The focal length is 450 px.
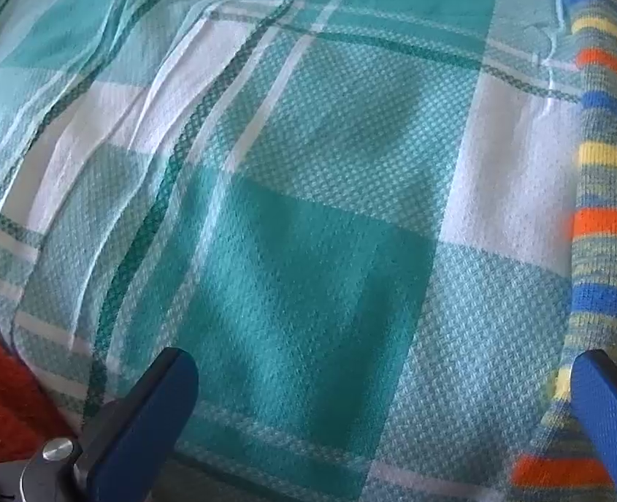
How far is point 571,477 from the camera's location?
105 millimetres

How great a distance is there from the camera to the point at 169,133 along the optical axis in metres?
0.166

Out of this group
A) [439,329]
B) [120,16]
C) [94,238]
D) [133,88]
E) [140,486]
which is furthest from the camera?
[120,16]

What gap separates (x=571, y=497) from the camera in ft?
0.339

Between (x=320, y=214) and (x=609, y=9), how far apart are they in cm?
18.2

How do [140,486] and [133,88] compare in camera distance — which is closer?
[140,486]

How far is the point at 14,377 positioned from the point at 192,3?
0.188m

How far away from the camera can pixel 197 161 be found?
159 mm

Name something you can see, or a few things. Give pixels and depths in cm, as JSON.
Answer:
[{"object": "single teal checked bedspread", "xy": [278, 149], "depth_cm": 15.9}]

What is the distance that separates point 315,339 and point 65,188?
4.47 inches

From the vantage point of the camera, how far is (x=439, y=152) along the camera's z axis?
152mm

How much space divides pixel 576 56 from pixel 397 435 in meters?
0.173

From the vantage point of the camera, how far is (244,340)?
0.457 feet

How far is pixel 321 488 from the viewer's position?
0.128 meters

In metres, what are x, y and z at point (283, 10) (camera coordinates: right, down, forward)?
(-0.015, -0.112, 0.191)

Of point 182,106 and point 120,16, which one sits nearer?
point 182,106

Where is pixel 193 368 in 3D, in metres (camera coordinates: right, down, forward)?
(-0.030, 0.030, 0.111)

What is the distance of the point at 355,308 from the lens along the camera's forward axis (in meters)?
0.136
